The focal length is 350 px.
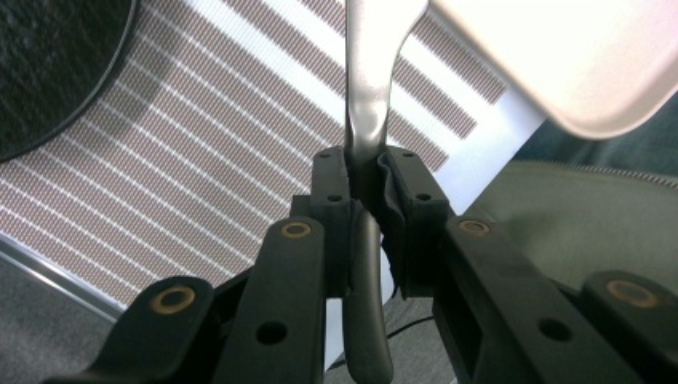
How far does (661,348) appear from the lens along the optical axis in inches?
1.93

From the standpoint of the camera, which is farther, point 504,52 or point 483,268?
point 504,52

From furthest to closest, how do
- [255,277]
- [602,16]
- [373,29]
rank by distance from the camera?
[602,16]
[373,29]
[255,277]

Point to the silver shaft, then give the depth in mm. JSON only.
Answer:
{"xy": [365, 88], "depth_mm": 94}

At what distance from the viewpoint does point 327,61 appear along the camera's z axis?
169 millimetres

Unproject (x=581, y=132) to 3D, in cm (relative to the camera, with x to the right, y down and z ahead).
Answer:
(12.0, -2.9, 16.9)

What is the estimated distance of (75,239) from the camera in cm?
18.2

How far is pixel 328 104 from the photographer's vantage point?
6.86 inches

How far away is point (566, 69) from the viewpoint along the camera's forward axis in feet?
0.568

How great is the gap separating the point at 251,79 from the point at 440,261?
13.1cm

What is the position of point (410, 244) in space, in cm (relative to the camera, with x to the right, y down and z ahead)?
(1.7, 1.2, 8.1)

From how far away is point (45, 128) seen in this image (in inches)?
5.87

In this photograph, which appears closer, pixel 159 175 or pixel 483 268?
pixel 483 268

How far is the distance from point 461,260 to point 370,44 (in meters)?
0.058

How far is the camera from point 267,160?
0.179m

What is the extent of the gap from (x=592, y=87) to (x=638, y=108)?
0.98 inches

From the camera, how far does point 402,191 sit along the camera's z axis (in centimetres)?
8.7
